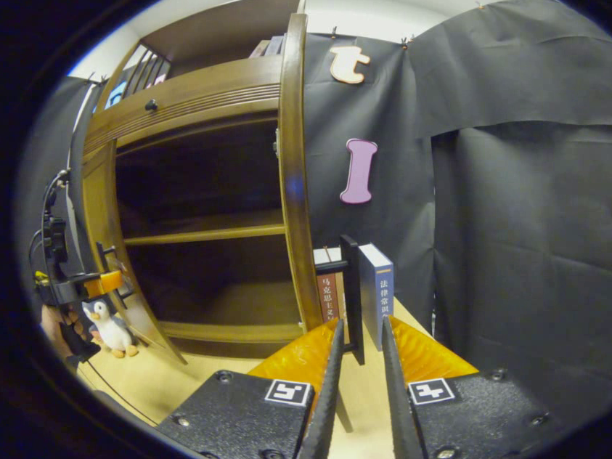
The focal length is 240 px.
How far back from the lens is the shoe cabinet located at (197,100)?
12.9 in
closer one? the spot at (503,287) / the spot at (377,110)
the spot at (503,287)
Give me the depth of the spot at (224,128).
14.1 in
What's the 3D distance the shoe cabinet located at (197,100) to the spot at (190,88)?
1.9 in
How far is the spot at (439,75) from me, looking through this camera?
24.8 in
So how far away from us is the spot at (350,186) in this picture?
40.5 in
